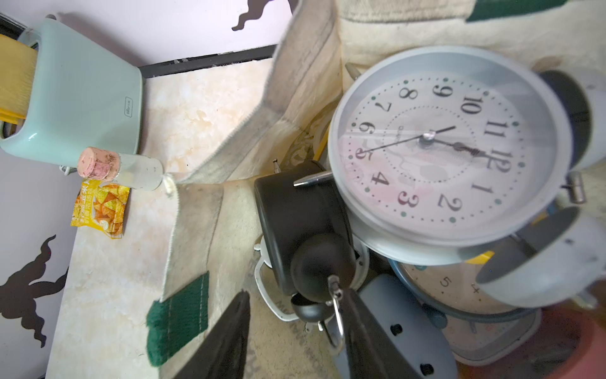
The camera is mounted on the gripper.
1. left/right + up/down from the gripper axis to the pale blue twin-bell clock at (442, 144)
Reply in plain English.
Shift 74 millimetres right and 56 millimetres up.
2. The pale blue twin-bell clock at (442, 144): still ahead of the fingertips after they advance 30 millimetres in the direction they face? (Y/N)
Y
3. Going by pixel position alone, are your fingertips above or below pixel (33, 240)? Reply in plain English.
The fingertips appear below pixel (33, 240) in the photo.
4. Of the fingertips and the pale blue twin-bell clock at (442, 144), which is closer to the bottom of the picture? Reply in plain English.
The fingertips are nearer the bottom of the picture than the pale blue twin-bell clock at (442, 144).
